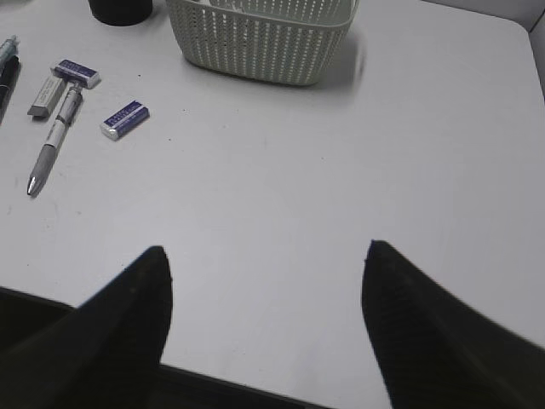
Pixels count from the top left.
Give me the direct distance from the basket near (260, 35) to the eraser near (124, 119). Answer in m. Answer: 0.16 m
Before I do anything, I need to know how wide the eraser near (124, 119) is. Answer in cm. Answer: 2 cm
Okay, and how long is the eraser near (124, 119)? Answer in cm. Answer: 5 cm
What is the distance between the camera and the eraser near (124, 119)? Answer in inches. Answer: 17 in
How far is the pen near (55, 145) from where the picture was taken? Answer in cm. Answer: 41 cm
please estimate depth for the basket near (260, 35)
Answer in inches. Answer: 17 in
